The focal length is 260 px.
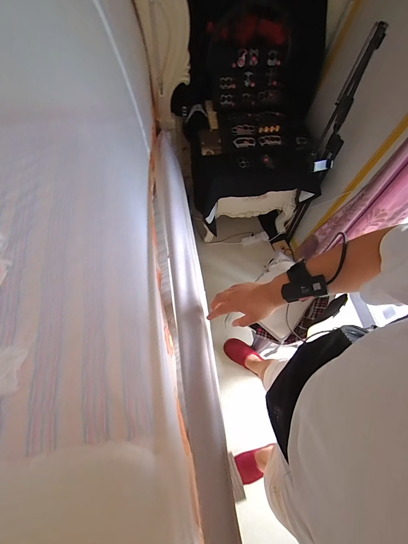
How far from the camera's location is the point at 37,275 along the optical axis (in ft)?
3.391

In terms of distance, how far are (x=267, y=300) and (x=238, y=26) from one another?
1.296 metres

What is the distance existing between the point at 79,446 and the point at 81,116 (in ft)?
4.961

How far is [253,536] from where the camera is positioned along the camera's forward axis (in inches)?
42.65

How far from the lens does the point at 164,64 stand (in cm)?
115.5

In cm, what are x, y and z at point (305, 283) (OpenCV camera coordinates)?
(16.8, 1.9, 42.4)

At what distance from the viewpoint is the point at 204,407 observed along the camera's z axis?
0.449 m

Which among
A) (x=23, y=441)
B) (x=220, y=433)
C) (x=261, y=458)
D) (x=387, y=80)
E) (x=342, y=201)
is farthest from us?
(x=342, y=201)

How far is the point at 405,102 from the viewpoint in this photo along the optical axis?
39.68 inches

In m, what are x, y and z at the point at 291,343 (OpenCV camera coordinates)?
(0.371, 0.303, 1.092)

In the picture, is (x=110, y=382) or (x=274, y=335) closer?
(x=110, y=382)

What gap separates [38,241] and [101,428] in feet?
2.593

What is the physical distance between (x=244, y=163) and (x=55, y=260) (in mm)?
974

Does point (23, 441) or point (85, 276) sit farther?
point (85, 276)

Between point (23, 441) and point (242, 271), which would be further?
point (242, 271)

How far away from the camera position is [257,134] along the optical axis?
1.304 m

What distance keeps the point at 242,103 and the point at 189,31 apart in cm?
43.6

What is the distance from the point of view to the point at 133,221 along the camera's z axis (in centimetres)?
111.2

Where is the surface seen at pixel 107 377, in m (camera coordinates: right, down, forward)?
(-0.315, 0.346, 0.841)

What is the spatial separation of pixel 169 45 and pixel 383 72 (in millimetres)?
849

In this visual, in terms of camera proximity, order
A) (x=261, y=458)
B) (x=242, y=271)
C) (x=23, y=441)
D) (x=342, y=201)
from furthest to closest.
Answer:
(x=242, y=271), (x=342, y=201), (x=261, y=458), (x=23, y=441)

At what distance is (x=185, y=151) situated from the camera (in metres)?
1.713

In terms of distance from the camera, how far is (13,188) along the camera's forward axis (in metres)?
1.249
